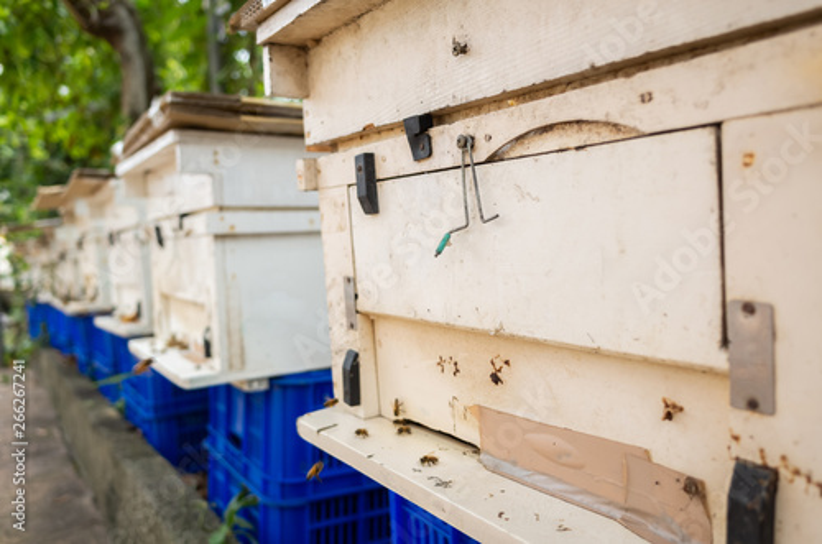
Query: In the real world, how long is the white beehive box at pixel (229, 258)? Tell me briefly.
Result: Around 0.45 metres, longest side.
